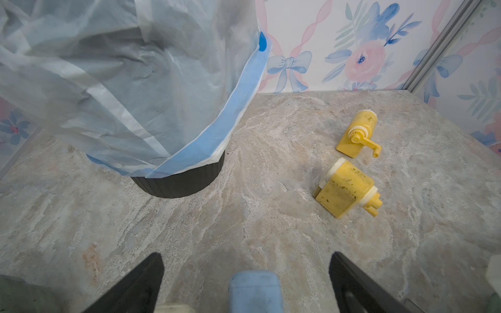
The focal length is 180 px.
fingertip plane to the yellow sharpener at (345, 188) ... 6 in
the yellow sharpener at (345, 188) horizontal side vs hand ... right
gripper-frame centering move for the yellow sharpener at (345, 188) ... right: 6 in, down: 3 in
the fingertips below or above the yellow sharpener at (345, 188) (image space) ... below
